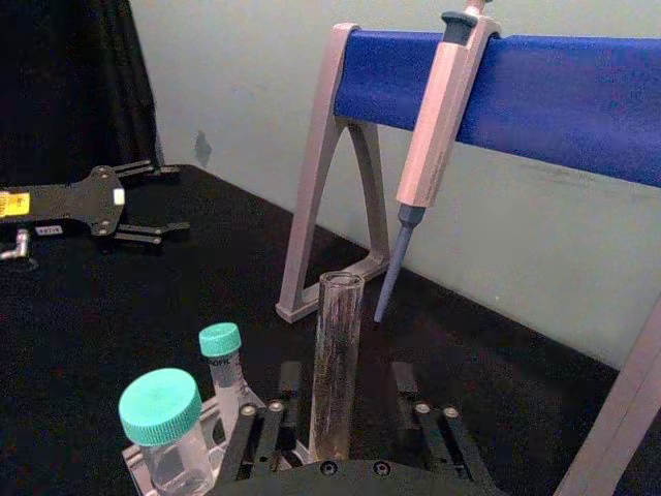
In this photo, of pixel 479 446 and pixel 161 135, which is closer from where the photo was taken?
pixel 479 446

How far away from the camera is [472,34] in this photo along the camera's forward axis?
0.770 feet

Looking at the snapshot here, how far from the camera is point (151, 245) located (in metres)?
0.338

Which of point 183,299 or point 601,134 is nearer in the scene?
point 601,134

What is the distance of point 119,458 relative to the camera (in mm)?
285

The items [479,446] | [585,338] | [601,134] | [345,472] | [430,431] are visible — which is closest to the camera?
[345,472]

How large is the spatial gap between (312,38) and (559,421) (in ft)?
1.588

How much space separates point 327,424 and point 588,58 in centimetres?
22.8

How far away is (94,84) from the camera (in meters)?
0.867

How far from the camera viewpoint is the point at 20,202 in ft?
1.075

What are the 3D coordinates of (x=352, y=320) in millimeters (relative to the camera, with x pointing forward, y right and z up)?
(158, 10, -28)

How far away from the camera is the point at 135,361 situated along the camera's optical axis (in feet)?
1.220

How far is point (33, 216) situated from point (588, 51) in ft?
1.303

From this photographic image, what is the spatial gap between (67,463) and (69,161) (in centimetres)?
79.4

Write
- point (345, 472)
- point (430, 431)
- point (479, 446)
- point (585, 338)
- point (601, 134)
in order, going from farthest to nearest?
point (585, 338)
point (479, 446)
point (601, 134)
point (430, 431)
point (345, 472)

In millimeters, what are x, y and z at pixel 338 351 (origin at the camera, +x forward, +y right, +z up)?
(160, 4, -41)

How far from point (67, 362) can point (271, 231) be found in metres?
0.304

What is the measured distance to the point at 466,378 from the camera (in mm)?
353

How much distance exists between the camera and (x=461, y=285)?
1.515 ft

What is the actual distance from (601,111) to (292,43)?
1.383 ft

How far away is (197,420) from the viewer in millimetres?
189

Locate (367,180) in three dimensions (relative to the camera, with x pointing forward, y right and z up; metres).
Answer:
(0.434, 0.042, 0.072)

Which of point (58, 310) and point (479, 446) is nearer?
point (479, 446)
